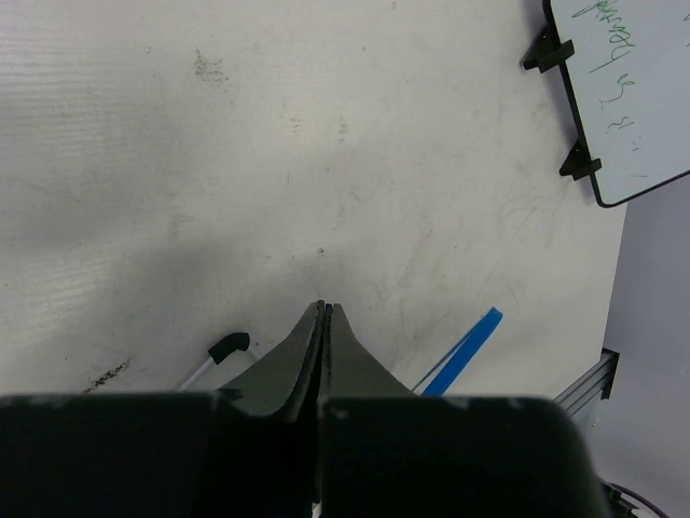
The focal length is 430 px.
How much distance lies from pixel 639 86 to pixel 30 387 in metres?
0.534

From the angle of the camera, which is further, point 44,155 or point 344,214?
point 344,214

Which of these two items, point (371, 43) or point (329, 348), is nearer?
point (329, 348)

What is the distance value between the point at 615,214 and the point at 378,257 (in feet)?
1.512

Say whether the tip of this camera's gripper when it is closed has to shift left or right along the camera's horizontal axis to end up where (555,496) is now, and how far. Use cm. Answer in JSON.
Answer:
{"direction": "right", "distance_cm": 1.9}

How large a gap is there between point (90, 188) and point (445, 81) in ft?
0.857

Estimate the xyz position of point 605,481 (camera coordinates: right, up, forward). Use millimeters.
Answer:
(502, -417, 802)

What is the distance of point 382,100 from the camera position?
0.967 ft

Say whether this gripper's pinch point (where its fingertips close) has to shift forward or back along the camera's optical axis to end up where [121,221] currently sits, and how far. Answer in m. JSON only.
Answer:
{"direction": "forward", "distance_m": 0.061}

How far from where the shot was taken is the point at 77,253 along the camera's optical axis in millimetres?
202

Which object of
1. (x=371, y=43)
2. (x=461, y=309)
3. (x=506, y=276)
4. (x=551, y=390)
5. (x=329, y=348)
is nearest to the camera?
(x=329, y=348)

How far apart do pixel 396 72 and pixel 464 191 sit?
12.7 centimetres

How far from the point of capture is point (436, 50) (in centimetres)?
31.4

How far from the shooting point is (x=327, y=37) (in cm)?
25.7

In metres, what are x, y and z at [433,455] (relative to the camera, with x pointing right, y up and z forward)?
(0.006, -0.014, 0.030)

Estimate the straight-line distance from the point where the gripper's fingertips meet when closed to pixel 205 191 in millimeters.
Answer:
124

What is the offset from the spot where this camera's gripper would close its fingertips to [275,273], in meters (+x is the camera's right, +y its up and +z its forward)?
(-0.039, 0.011, 0.125)

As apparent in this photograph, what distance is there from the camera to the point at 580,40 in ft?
1.203

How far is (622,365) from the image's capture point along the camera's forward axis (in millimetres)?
736

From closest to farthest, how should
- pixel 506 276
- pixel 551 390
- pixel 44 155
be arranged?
1. pixel 44 155
2. pixel 506 276
3. pixel 551 390

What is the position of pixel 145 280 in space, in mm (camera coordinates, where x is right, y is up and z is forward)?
(-105, -9, 225)

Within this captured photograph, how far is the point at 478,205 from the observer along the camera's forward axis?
395 millimetres

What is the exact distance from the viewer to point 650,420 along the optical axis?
0.719 m

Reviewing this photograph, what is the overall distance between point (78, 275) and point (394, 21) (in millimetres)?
249

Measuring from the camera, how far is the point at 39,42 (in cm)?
17.5

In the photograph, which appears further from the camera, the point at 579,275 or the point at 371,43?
the point at 579,275

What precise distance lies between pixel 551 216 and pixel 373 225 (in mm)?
279
